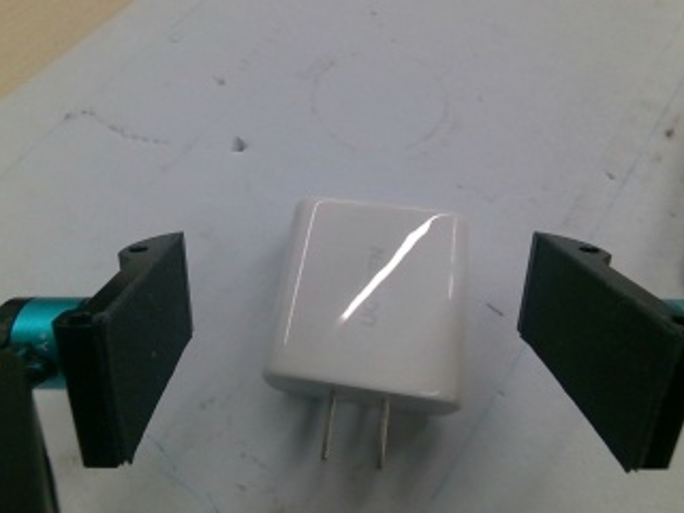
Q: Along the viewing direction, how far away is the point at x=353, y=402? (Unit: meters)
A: Roughly 0.120 m.
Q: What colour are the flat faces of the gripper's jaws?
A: Black
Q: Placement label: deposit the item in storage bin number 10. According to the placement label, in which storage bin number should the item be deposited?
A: The item should be deposited in storage bin number 10.
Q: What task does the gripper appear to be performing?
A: Preparing to grasp an object
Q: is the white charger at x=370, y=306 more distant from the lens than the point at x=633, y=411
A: yes
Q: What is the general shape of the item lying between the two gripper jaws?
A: It is a roughly rectangular block with rounded edges.
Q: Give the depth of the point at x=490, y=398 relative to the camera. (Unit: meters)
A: About 0.127 m.
